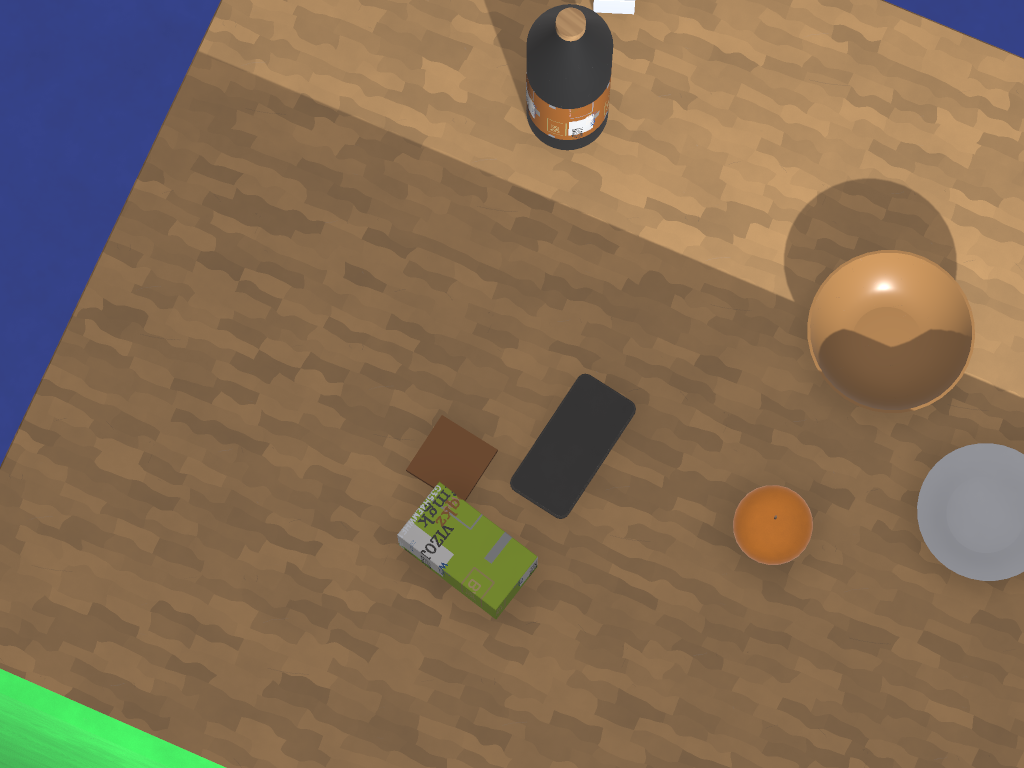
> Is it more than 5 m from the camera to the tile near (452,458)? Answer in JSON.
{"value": false}
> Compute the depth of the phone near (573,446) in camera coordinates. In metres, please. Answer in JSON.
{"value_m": 4.09}
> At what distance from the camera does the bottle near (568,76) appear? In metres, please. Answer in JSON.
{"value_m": 3.93}
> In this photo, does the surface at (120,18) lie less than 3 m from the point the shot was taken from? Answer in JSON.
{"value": false}
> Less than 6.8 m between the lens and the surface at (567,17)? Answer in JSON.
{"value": true}
